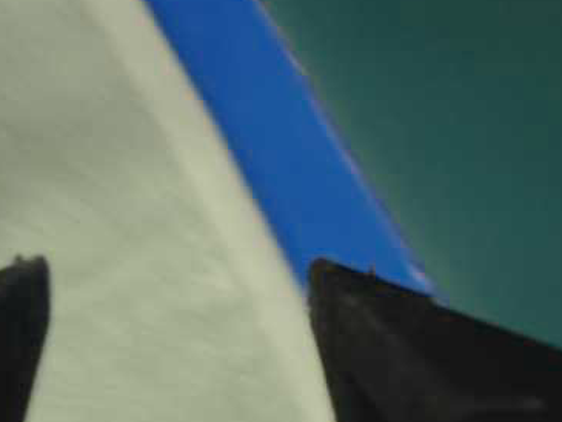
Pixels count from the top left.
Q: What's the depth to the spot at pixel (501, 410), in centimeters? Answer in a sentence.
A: The image puts the spot at pixel (501, 410) at a depth of 9.0 centimetres.
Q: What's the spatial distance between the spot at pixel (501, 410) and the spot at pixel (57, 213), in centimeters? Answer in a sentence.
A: The Euclidean distance from the spot at pixel (501, 410) to the spot at pixel (57, 213) measures 24.7 centimetres.
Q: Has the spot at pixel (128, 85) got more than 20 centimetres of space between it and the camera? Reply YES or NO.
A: YES.
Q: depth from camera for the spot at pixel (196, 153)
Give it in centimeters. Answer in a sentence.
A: Measured from the camera, the spot at pixel (196, 153) is 34.1 centimetres away.
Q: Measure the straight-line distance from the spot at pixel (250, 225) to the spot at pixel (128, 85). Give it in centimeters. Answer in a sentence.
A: The straight-line distance between the spot at pixel (250, 225) and the spot at pixel (128, 85) is 6.3 centimetres.
